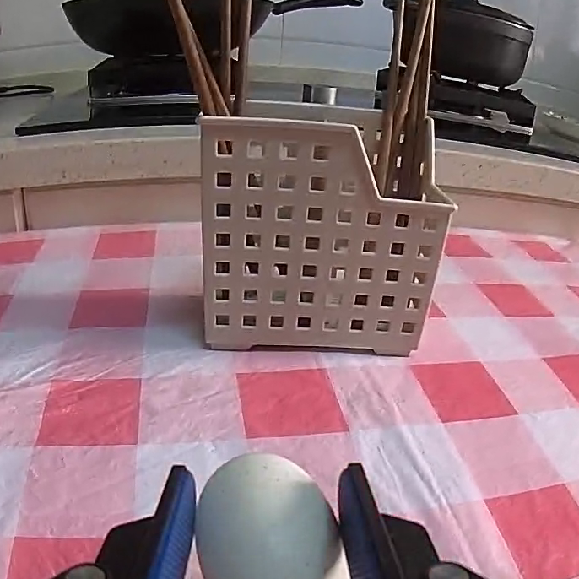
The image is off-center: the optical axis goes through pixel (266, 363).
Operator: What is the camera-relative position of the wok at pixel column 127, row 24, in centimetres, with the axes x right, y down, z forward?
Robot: -18.0, -41.9, 55.2
